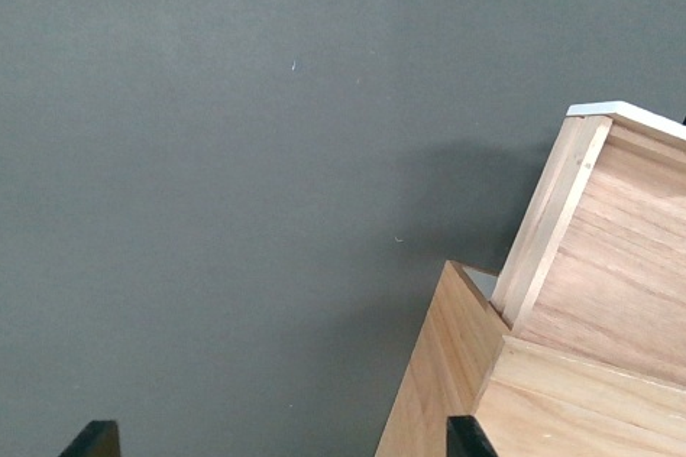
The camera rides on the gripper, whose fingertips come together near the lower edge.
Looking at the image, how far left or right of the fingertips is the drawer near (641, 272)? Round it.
right 11 inches
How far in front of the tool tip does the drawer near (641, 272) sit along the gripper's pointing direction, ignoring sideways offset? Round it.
12 inches
